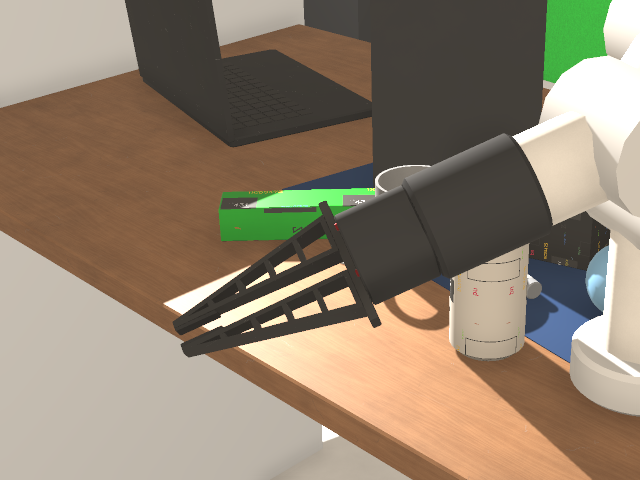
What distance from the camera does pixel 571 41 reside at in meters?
4.128

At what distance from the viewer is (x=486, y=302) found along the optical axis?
35.60 inches

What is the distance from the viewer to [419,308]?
1018mm

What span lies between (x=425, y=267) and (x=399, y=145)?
0.516 metres

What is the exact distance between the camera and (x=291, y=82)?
1.572 meters

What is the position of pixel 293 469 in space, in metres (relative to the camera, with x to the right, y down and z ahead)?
(-0.052, 0.449, 2.218)

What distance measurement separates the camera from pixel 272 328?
0.714 metres

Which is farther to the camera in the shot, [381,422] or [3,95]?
[3,95]

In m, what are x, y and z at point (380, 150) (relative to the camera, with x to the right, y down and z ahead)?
(0.065, -0.096, 1.216)

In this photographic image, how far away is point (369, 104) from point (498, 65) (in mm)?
338

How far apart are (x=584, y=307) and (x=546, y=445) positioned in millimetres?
210

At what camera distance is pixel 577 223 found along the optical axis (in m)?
1.052

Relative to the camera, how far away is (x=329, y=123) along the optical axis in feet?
4.729

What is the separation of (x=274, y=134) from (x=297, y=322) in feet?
2.370

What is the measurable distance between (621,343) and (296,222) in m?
0.391

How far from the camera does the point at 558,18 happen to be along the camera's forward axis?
4.144 metres

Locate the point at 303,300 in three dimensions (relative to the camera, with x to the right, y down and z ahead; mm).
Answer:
(-11, 39, 725)

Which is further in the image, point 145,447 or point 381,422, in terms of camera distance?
point 145,447

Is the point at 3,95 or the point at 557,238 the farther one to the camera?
the point at 3,95

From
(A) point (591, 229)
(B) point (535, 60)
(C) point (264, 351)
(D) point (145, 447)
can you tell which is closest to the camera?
(C) point (264, 351)

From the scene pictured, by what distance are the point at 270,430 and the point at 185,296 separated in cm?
113.8

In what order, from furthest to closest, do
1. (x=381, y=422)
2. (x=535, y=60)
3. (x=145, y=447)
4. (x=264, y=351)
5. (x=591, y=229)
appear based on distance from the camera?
(x=145, y=447)
(x=535, y=60)
(x=591, y=229)
(x=264, y=351)
(x=381, y=422)

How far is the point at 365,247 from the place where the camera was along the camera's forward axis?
0.698 metres
